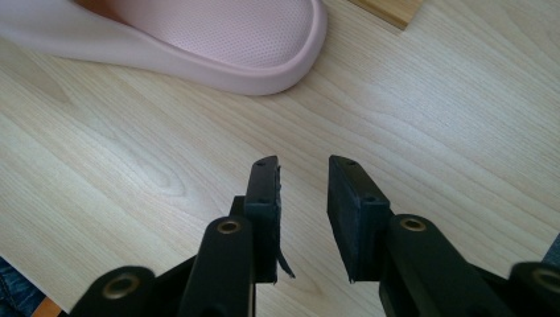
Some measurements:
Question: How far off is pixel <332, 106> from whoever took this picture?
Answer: 8.1 in

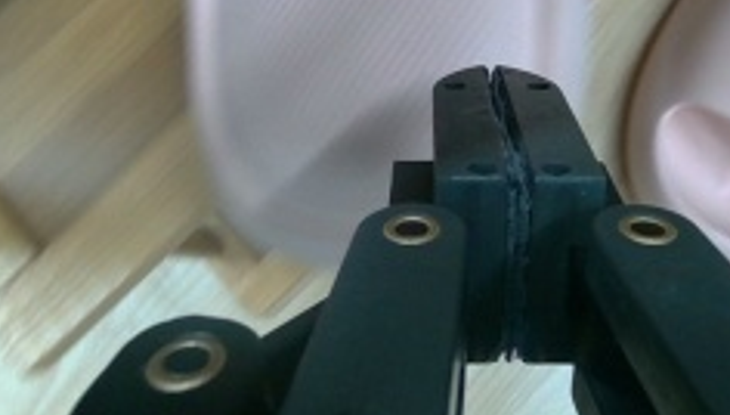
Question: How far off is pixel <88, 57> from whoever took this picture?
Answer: 7.3 in

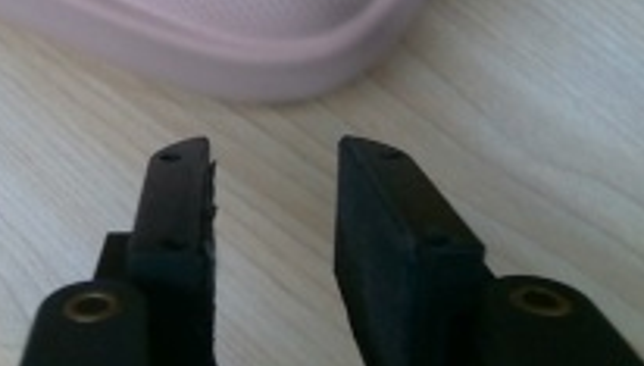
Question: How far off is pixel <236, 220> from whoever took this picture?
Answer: 7.2 in

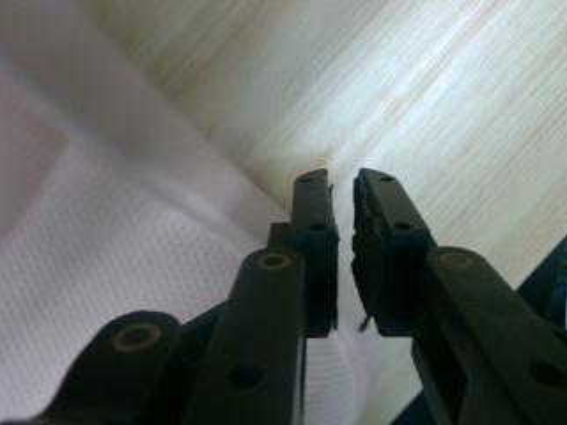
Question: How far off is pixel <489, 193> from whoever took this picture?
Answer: 5.2 in

